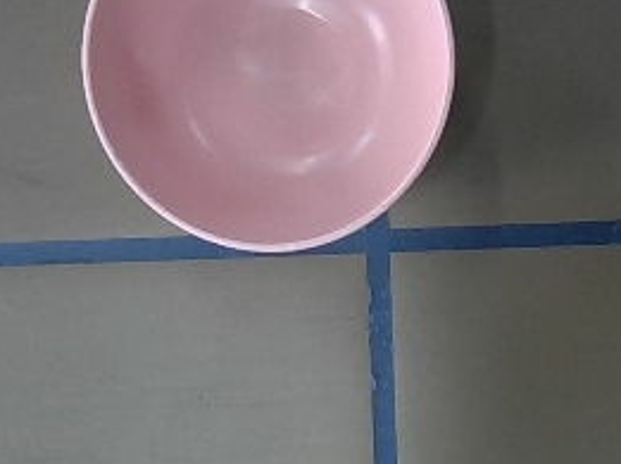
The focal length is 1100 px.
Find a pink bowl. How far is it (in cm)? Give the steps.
Pixel: (270, 32)
Edge pixels: (82, 60), (453, 60)
Size in the image = 453 - 82 = 371 px
Real size ≈ 13.4 cm
Distance from the camera = focal length × real size / size in the image = 1100 × 13.4 / 371 = 39.7 cm
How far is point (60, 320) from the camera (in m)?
0.469
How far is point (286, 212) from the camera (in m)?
0.422
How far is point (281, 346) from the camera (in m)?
0.467
